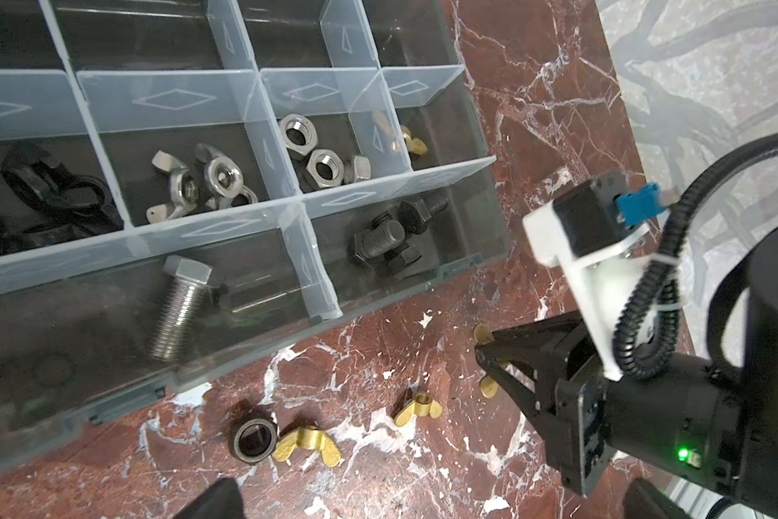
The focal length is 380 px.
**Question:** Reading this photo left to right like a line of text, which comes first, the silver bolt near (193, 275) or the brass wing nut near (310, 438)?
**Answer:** The silver bolt

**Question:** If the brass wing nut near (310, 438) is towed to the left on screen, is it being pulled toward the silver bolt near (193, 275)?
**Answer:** Yes

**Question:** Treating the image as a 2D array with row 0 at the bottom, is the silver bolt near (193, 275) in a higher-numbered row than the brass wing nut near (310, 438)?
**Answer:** Yes

